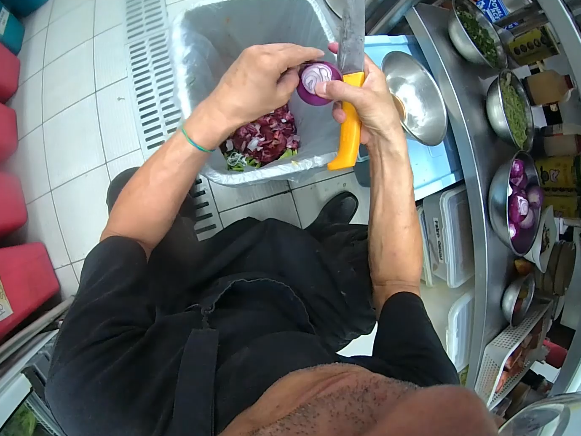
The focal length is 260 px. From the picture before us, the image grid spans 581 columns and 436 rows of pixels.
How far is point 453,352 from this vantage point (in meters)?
0.554

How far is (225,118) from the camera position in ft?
0.876

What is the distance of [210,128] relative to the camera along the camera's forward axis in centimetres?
27.0

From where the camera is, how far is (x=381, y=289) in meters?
0.367

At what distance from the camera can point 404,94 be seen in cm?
46.5

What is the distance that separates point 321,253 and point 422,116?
350mm

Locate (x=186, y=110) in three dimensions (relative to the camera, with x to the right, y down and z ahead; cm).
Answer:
(-15.0, -15.6, 33.2)

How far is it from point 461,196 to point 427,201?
96mm

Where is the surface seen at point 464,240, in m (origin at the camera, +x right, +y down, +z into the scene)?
(0.454, 0.061, 0.563)

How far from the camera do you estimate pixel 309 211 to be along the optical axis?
2.961 feet

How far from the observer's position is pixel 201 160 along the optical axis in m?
0.298

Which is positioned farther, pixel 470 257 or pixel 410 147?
pixel 470 257

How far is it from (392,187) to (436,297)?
0.516 m

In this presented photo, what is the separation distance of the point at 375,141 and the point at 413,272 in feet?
0.637

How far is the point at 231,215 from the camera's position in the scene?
857 mm

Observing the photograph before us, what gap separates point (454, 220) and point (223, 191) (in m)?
0.697

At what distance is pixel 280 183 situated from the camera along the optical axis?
0.870 meters

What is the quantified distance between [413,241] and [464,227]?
0.353m

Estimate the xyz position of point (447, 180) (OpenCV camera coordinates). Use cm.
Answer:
(36.4, -8.3, 51.6)
